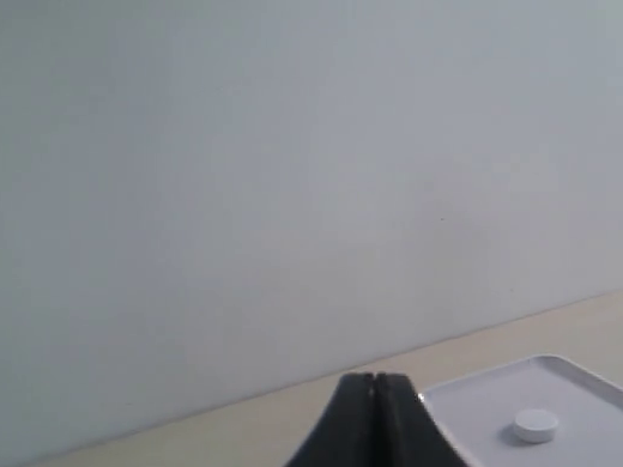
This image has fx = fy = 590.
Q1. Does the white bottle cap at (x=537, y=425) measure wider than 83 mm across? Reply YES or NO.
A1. NO

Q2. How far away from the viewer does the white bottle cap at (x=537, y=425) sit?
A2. 559 mm

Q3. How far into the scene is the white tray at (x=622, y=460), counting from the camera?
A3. 509 mm

